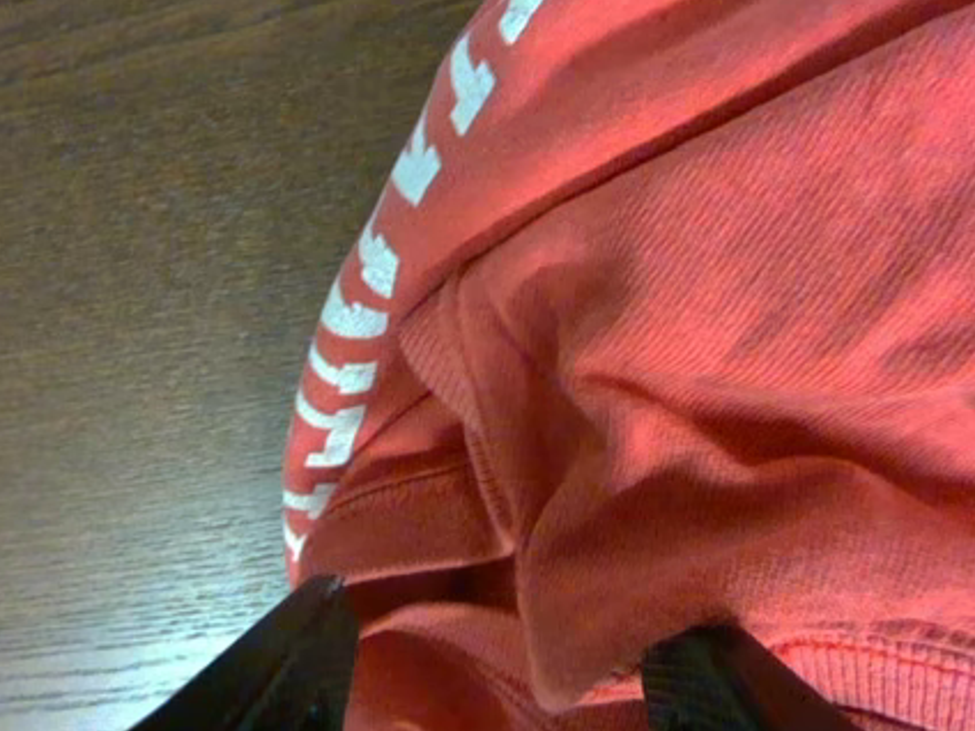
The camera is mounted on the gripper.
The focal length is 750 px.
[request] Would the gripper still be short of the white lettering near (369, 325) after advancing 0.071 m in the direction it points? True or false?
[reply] False.
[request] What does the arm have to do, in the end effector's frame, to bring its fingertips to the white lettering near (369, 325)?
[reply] 0.020 m left / 0.024 m up / 0.038 m forward.
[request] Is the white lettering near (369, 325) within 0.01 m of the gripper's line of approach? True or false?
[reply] False.
